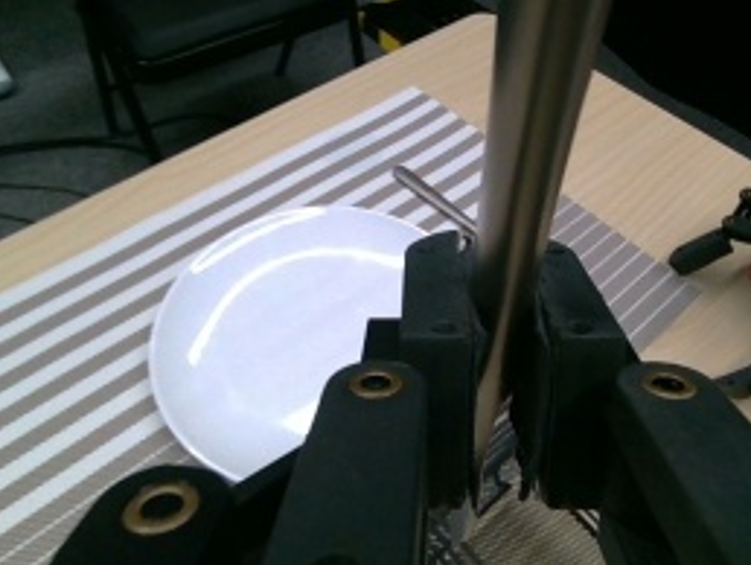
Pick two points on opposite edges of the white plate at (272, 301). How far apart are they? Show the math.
Real span: about 18.8 cm
Edge pixels: (178, 439), (354, 208)
Span in pixels = sqrt((354 - 178)^2 + (439 - 208)^2) = 290 px
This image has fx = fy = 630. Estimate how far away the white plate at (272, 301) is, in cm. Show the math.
Depth = focal length * real span / span in pixels = 630 * 18.8 / 290 = 40.8 cm
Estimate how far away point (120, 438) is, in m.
0.349
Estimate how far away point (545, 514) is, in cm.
33.7
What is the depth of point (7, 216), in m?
1.273
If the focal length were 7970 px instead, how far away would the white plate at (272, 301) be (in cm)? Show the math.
Depth = focal length * real span / span in pixels = 7970 * 18.8 / 290 = 516.7 cm
